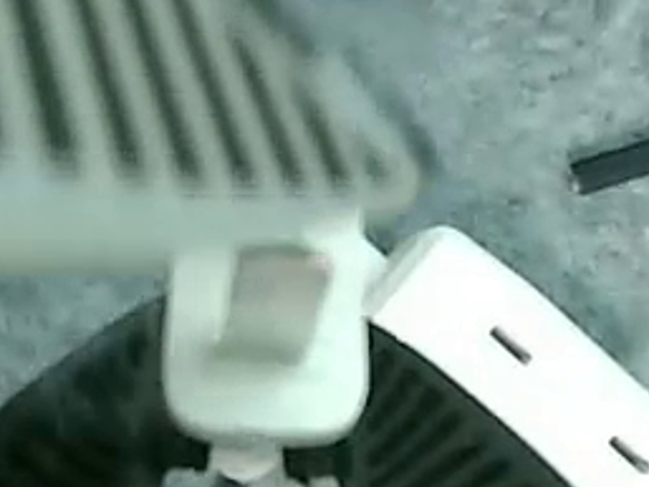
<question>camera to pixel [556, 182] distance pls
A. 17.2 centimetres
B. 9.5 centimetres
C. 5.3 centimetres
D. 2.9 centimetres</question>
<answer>A.</answer>
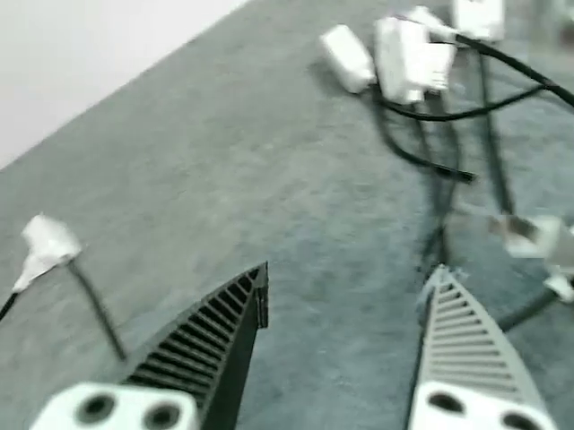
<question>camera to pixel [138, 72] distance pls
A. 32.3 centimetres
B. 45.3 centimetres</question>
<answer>B.</answer>
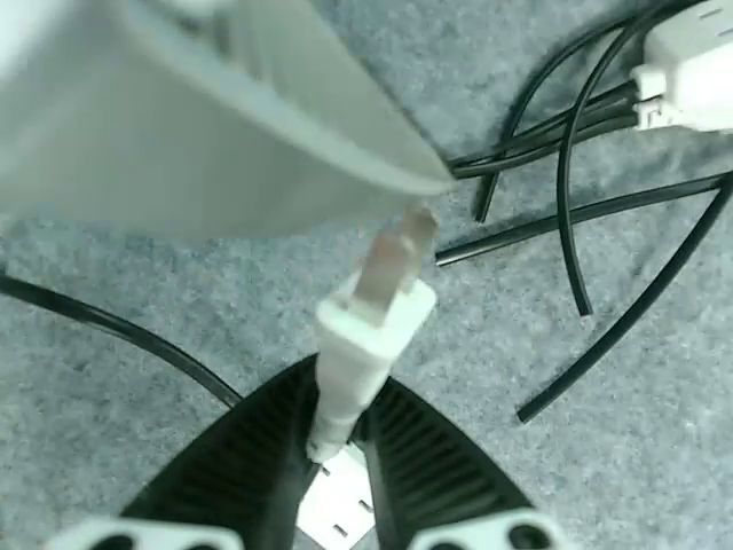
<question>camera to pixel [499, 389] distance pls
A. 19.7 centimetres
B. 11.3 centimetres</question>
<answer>A.</answer>
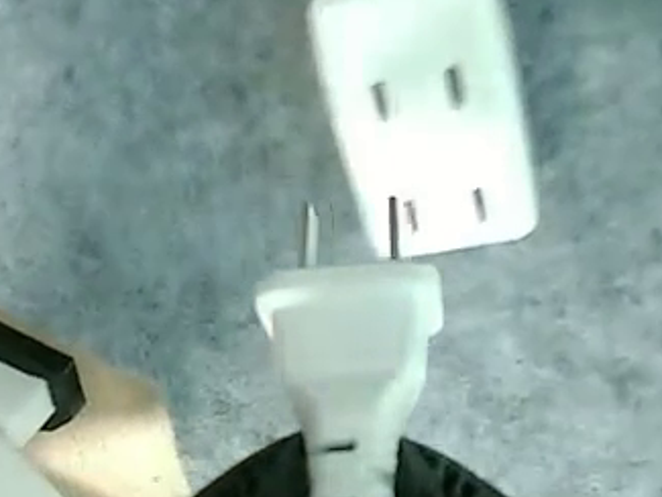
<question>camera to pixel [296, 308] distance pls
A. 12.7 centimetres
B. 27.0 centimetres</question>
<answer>A.</answer>
